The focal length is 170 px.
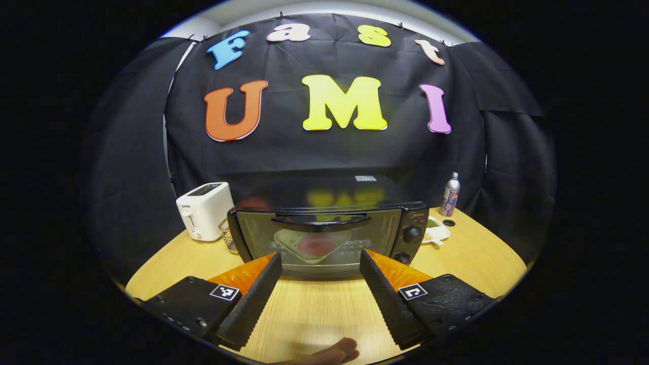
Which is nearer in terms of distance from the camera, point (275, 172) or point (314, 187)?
point (314, 187)

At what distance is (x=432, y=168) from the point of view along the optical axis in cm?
58.9

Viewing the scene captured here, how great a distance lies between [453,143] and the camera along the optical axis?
54.9 cm

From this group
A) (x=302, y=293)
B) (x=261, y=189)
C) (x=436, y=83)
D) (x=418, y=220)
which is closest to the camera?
(x=418, y=220)

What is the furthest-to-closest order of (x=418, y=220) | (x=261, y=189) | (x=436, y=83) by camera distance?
(x=436, y=83) > (x=261, y=189) > (x=418, y=220)

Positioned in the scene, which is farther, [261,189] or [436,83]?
[436,83]

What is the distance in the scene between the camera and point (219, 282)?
2.99 inches

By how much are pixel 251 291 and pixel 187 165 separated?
0.801 m

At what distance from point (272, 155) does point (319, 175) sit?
0.199 m

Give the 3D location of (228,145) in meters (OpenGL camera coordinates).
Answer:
(-0.382, 0.190, -0.563)

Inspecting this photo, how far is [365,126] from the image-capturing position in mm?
561

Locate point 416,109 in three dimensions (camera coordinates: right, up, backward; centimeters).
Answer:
(38.8, 36.2, -51.8)

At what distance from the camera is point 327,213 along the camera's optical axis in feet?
0.688

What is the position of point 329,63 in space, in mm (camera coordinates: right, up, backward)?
(32, 588, -496)

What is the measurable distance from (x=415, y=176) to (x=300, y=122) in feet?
1.705

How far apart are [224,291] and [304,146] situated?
0.566m

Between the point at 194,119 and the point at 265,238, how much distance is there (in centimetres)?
72.0

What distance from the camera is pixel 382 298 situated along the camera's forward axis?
7.6 cm

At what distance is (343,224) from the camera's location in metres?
0.192

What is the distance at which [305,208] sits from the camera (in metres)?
0.218

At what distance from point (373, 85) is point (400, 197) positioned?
568 millimetres

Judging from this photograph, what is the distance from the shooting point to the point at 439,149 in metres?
0.562

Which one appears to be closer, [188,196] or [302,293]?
[302,293]
